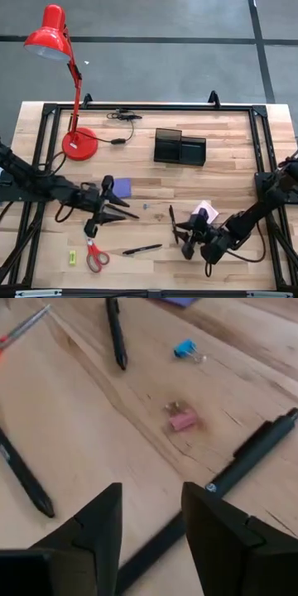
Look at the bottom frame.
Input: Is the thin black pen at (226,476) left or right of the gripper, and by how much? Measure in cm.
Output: 3.7 cm to the right
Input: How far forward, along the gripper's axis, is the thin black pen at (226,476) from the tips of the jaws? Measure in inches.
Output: ~1.0 in
